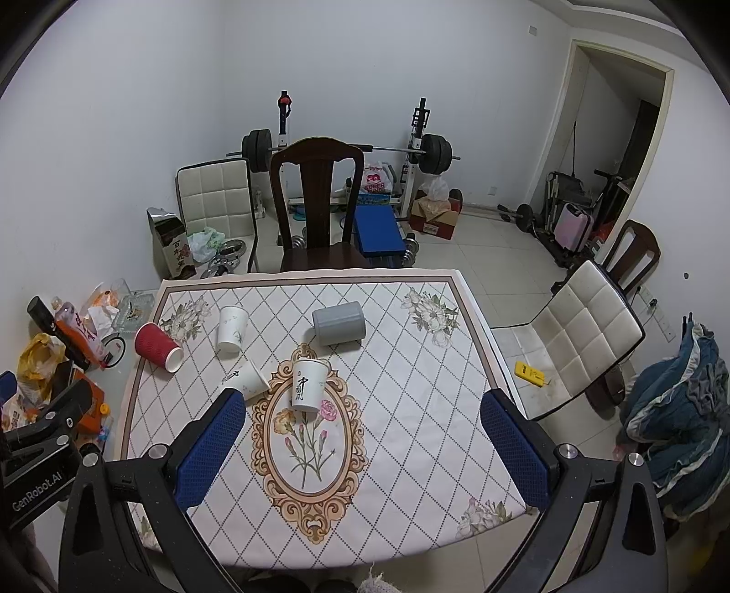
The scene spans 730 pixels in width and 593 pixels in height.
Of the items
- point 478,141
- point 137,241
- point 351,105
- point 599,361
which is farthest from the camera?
point 478,141

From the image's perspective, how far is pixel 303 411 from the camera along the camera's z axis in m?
0.51

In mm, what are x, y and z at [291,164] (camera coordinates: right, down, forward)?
(-552, -1113, 1905)

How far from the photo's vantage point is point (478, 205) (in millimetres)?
2638

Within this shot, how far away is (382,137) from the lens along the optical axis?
1988mm

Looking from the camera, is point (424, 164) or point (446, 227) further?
point (446, 227)

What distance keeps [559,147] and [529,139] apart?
0.40 meters

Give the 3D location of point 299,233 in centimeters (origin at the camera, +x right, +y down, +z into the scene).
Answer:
(-50.4, -60.2, 213.0)

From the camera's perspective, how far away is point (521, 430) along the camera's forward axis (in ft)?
0.25

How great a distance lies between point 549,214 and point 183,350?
10.563 feet

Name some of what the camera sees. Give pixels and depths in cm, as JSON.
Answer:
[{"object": "white padded chair", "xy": [580, 333], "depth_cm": 85.1}, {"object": "patterned tablecloth", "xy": [411, 434], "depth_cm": 49.8}, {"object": "dark wooden chair", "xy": [315, 205], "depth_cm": 121.5}, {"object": "grey cup", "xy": [339, 323], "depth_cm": 57.0}, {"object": "white paper cup", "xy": [251, 380], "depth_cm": 47.7}, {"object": "barbell rack", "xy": [417, 137], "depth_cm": 178.9}]

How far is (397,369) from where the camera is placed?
1.942 feet

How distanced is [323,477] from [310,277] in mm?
507

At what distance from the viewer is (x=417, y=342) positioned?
2.110ft

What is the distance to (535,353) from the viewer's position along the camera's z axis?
100.6 centimetres

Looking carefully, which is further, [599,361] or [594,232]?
[594,232]

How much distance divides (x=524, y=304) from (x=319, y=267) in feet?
4.93

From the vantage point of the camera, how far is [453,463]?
45.9cm
